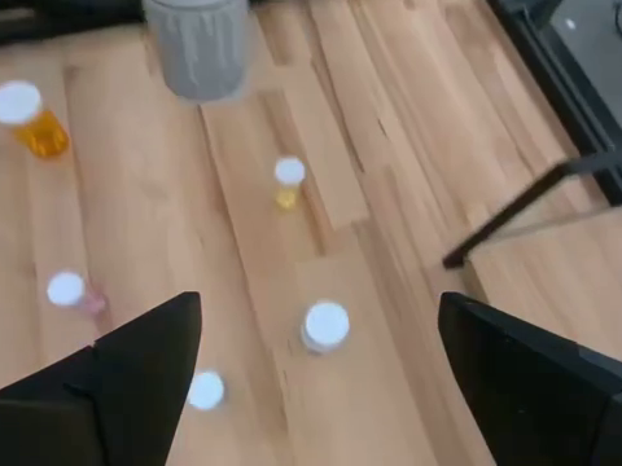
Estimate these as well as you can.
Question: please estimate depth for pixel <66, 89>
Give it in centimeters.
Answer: 44.0

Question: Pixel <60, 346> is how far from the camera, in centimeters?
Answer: 34.8

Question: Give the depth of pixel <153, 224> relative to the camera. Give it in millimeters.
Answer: 397

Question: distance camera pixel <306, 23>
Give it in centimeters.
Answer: 50.8

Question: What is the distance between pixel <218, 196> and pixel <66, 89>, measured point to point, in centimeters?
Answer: 21.2

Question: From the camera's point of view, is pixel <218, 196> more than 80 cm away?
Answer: no

